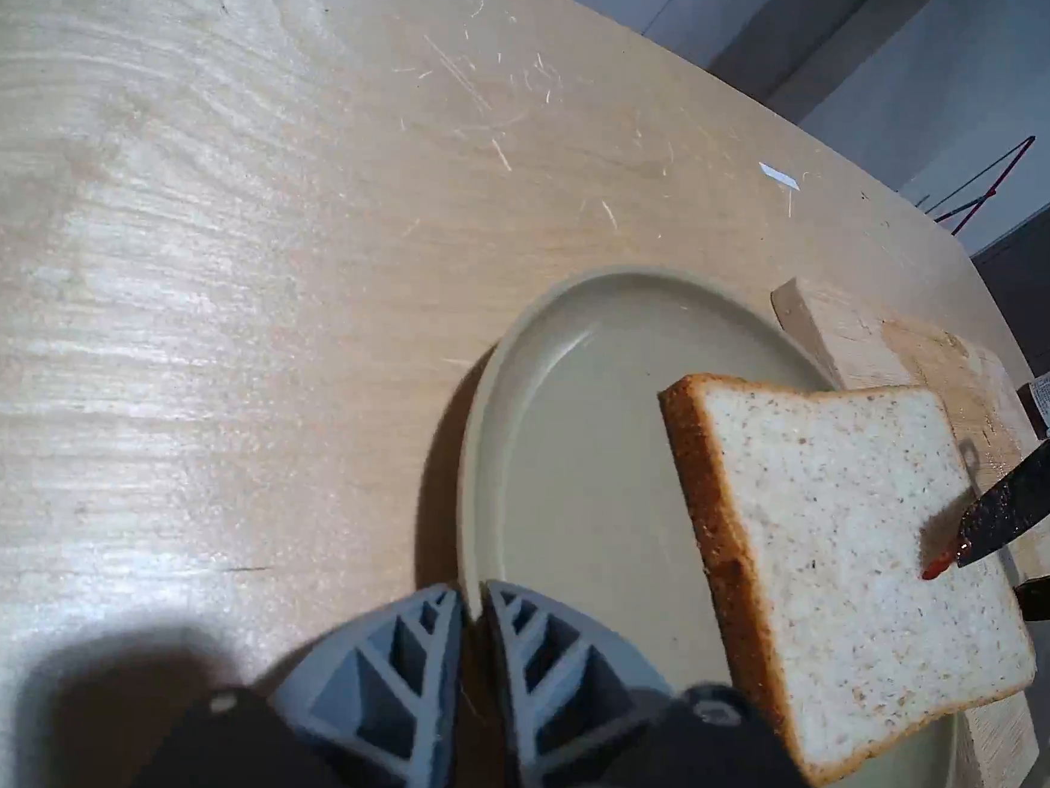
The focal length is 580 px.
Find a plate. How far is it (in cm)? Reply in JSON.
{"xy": [573, 509], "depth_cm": 14.8}
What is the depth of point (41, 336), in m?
0.113
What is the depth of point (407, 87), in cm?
21.2
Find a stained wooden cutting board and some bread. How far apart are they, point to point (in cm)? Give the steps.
Stained wooden cutting board: pixel (867, 348), depth ≈ 27.9 cm
Bread: pixel (813, 492), depth ≈ 17.2 cm
Offset in the image plane ≈ 11.0 cm
Depth offset = 27.9 − 17.2 = 10.7 cm
Distance = √(offset in the image plane² + depth offset²) = √(11.0² + 10.7²) = 15.3 cm
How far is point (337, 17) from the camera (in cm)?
21.1
